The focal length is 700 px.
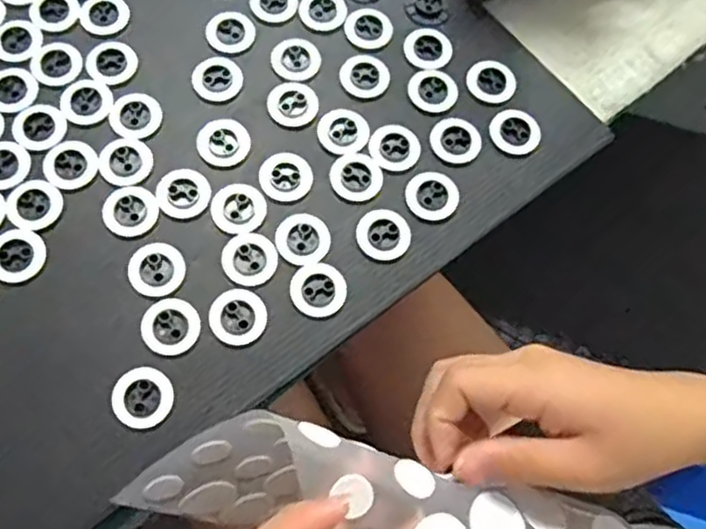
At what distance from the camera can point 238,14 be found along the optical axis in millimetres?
410

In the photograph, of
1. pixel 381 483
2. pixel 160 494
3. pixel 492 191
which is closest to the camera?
pixel 381 483

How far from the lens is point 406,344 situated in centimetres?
57.6

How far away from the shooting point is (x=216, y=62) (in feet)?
1.298

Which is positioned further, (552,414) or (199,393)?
(199,393)

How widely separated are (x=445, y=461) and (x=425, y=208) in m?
0.137

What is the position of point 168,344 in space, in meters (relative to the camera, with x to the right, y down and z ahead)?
(-0.091, 0.039, 0.338)

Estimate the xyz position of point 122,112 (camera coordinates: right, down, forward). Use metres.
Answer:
(-0.127, -0.084, 0.378)

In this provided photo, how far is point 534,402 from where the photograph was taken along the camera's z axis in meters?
0.296

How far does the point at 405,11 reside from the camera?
42.8 cm

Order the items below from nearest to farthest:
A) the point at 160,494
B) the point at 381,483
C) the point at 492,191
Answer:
the point at 381,483, the point at 160,494, the point at 492,191

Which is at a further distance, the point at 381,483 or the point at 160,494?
the point at 160,494

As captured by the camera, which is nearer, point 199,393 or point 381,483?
point 381,483

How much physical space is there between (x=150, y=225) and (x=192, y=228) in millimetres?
22

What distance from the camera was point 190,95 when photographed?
388mm

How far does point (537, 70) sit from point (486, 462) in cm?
24.5

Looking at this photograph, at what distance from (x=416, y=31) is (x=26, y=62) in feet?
0.744

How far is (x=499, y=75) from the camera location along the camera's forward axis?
0.416 meters

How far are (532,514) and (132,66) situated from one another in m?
0.314

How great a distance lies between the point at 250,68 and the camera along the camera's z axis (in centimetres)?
40.1

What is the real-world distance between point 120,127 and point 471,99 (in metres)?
0.201

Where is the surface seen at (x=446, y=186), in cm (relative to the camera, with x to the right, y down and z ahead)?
(5.1, -4.3, 38.6)

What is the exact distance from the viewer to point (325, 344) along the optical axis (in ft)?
1.153
